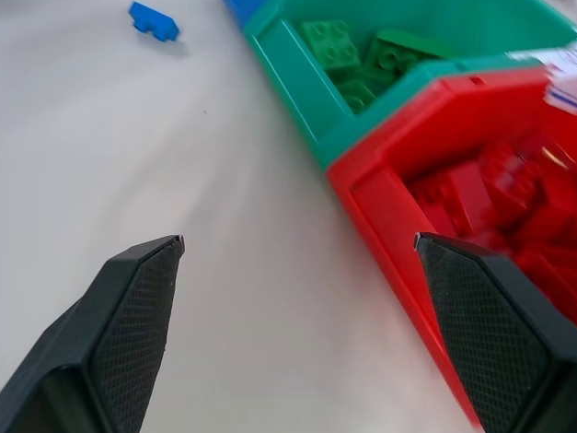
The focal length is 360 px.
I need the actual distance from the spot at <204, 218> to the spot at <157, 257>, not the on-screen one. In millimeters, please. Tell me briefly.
The spot at <157, 257> lies at a distance from the spot at <204, 218> of about 113 millimeters.

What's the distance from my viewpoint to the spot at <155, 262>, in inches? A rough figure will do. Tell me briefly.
The spot at <155, 262> lies at roughly 3 inches from the camera.

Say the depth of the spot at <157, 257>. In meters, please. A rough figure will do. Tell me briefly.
The camera sees the spot at <157, 257> at a depth of 0.08 meters.

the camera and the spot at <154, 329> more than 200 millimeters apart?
no

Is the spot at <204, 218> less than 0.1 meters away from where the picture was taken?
no

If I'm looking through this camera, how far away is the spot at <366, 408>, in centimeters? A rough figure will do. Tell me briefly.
The camera sees the spot at <366, 408> at a depth of 16 centimeters.

